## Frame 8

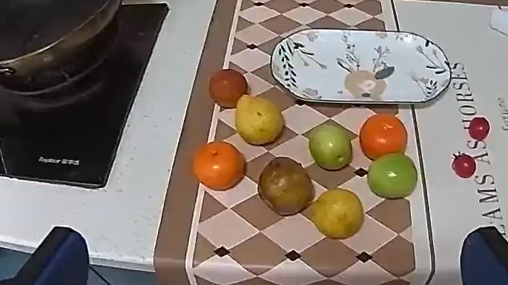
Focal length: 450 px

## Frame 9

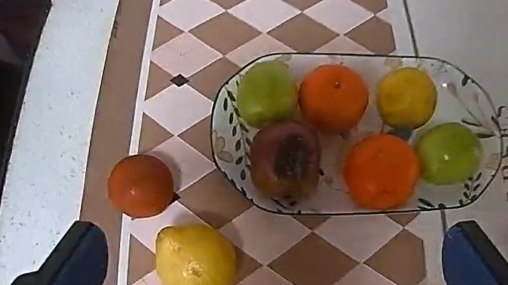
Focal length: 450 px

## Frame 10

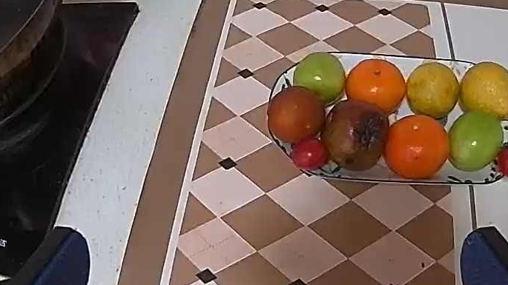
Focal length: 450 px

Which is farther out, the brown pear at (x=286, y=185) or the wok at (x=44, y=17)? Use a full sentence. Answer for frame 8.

Of the brown pear at (x=286, y=185) and the wok at (x=44, y=17), the more remote from the camera is the wok.

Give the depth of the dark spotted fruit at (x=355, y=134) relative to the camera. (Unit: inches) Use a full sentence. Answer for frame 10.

The dark spotted fruit at (x=355, y=134) lies at roughly 15.5 inches from the camera.

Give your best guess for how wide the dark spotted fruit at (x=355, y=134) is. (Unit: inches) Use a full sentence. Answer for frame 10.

To grasp the dark spotted fruit at (x=355, y=134), the gripper must open about 2.2 inches.

